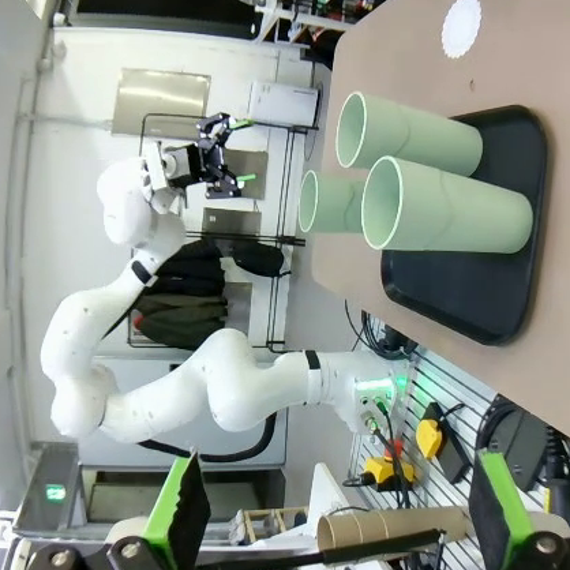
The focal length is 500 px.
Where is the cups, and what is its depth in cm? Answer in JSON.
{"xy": [453, 217], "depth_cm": 43.2}
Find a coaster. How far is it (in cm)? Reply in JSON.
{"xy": [462, 26], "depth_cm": 56.6}
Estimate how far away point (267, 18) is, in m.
2.89
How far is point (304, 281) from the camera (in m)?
4.14
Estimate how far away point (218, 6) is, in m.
3.94
